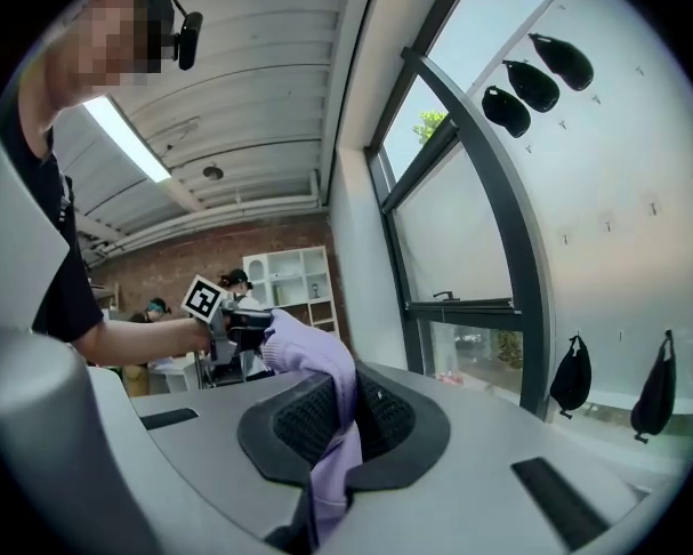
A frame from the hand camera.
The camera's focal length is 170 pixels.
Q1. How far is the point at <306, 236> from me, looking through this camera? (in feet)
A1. 7.8ft.

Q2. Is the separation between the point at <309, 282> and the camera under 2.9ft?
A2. No.

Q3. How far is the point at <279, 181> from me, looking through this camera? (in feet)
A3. 6.7ft.

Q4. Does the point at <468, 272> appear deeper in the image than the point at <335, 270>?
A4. No.

